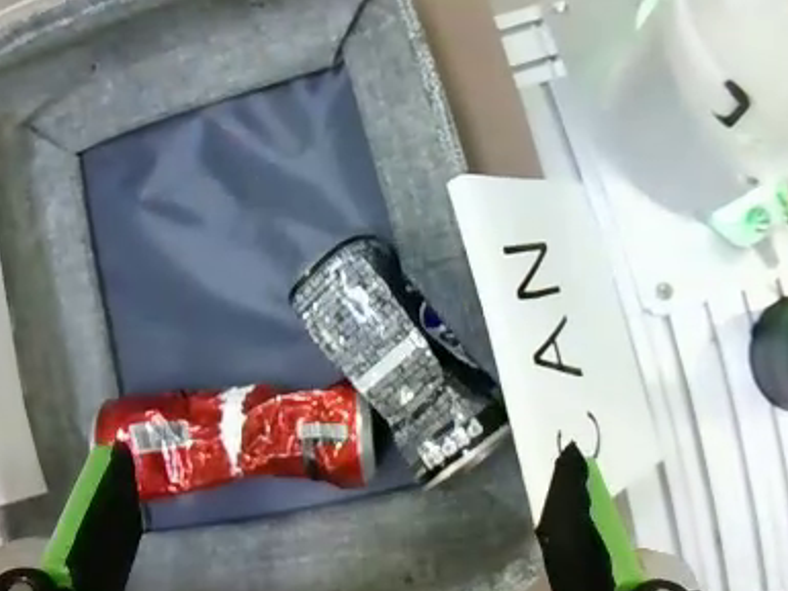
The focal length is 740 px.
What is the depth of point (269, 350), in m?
0.367
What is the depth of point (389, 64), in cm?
35.0
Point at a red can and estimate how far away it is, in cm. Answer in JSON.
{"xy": [193, 440], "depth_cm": 32.2}
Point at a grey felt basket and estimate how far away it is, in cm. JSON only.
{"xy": [256, 3], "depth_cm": 34.5}
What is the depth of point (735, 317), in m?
0.445
